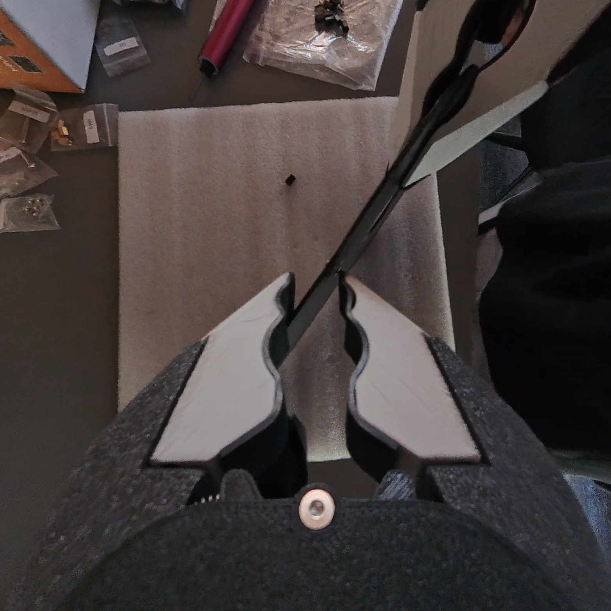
- Depth to point x=536, y=332, please.
a) 22 centimeters b) 73 centimeters c) 40 centimeters d) 132 centimeters
- a
- How far is point x=577, y=226 to point x=398, y=55?
a) 5 centimeters b) 22 centimeters c) 11 centimeters
- b
- Tell me how far it is between point x=120, y=203 and point x=515, y=265.
a) 34 centimeters b) 21 centimeters
- a
- Please report the distance between the lens and point x=21, y=387.
a) 43 centimeters b) 27 centimeters
- b
- Say the depth of point x=398, y=55.
a) 29 centimeters b) 49 centimeters c) 17 centimeters d) 10 centimeters
- a
- Is the gap between the camera and point x=515, y=265 smaller than 40 centimeters?
a) No b) Yes
- b
- the depth at point x=327, y=201?
a) 28 centimeters b) 50 centimeters
- a
- Give me the direct distance from point x=21, y=387 to point x=327, y=201.
a) 18 centimeters b) 49 centimeters c) 30 centimeters
- c
